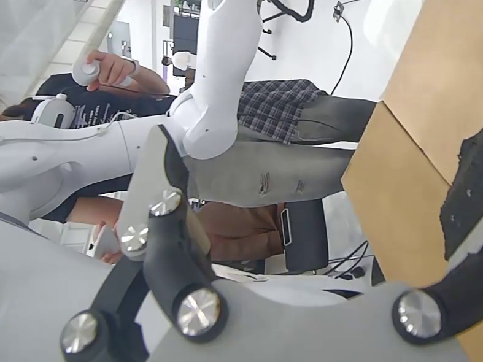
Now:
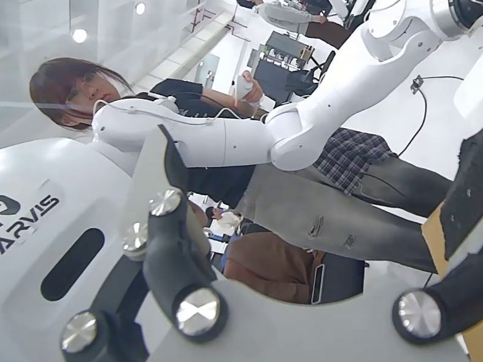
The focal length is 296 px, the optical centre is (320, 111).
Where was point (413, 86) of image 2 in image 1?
[336, 14]
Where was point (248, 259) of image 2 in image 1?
[215, 227]
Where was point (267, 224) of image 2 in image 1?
[216, 197]
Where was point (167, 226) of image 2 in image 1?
on the gripper
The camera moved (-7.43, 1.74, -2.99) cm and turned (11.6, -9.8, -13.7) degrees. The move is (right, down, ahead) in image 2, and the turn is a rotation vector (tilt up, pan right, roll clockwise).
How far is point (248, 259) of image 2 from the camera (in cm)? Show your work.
Same point in image 1: (215, 227)
Lens distortion: small
Corrected for the turn = (215, 227) rotated by (-11.6, 9.8, 13.7) degrees = (230, 269)
Shift in x = 230 - 248 = -18 px
Pixels from centre = 230 - 320 = -90 px
Depth = (focal length × move right - pixels from centre × move ahead) / shift = (296 × (-7.43) - (-90) × (-2.99)) / (-18) = (-2199.28 - 269.1) / (-18) = -2468.38 / (-18) = 137.1 cm
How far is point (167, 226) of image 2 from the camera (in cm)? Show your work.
Same point in image 1: it moves with the camera, so can't triangulate
Depth by eye ≈ 7.6 cm
